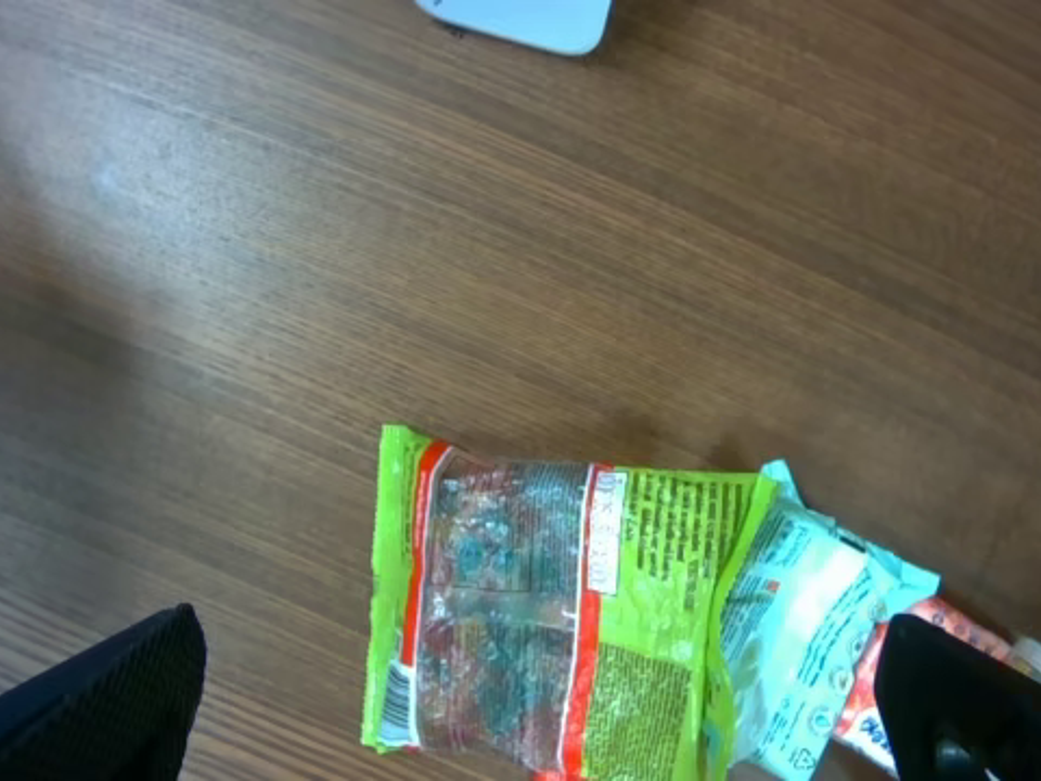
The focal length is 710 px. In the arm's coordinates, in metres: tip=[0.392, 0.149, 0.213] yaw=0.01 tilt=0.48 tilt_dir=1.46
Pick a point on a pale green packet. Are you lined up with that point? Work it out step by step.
Pale green packet: pixel (569, 693)
Going straight down, the gripper lands at: (513, 500)
Error right in the picture ≈ 0.021 m
Error up in the picture ≈ -0.072 m
Picture right, in the arm's axes = (cos(yaw), sin(yaw)) = (cos(0.01), sin(0.01)) = (1.000, 0.010)
Picture up, in the arm's axes = (-sin(yaw), cos(yaw)) = (-0.010, 1.000)
Move = error right × picture right + error up × picture up = 0.021 × (1.000, 0.010) + (-0.072) × (-0.010, 1.000) = (0.022, -0.072) m
New position = tip + move = (0.392, 0.149) + (0.022, -0.072) = (0.414, 0.077) m
Distance to move = √(0.022² + (-0.072)²) = 0.075 m
Lined up (within 0.02 m)? 0.075 ≥ 0.02, so no
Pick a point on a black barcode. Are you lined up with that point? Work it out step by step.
Black barcode: pixel (395, 734)
Going straight down, the gripper lands at: (513, 500)
Error right in the picture ≈ -0.047 m
Error up in the picture ≈ -0.094 m
Picture right, in the arm's axes = (cos(yaw), sin(yaw)) = (cos(0.01), sin(0.01)) = (1.000, 0.010)
Picture up, in the arm's axes = (-sin(yaw), cos(yaw)) = (-0.010, 1.000)
Move = error right × picture right + error up × picture up = -0.047 × (1.000, 0.010) + (-0.094) × (-0.010, 1.000) = (-0.046, -0.094) m
New position = tip + move = (0.392, 0.149) + (-0.046, -0.094) = (0.346, 0.055) m
Distance to move = √((-0.046)² + (-0.094)²) = 0.105 m
Lined up (within 0.02 m)? 0.105 ≥ 0.02, so no
